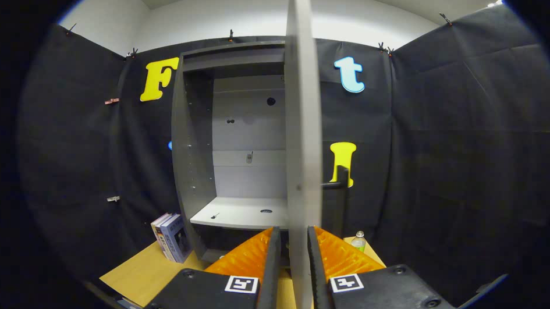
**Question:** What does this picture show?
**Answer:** A fisheye view shows a gripper with orange fingers in front of an open, empty grey cabinet, with black sheeting and colourful letters around it.

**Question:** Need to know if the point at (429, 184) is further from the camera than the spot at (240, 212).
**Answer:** Yes

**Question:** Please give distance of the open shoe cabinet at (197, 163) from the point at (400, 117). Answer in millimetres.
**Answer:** I get 1201 mm.

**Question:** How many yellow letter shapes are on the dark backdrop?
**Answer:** There are two yellow letter shapes.

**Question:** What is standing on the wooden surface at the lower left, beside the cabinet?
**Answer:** A few books

